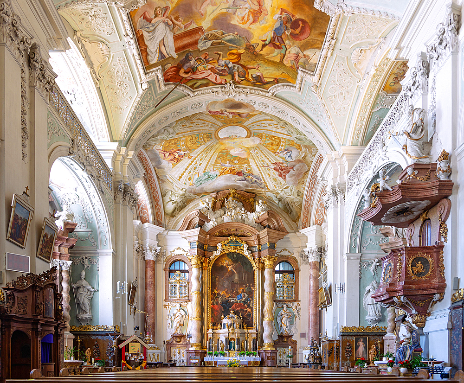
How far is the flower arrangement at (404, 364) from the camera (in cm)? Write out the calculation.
Edges: (398, 363), (412, 365)
True size ~ 24.2 cm
Apparent size = sqrt((412 - 398)**2 + (365 - 363)**2) = 14 px
Focal length ~ 530 px
Depth = focal length * true size / apparent size = 530 * 24.2 / 14 = 916.1 cm
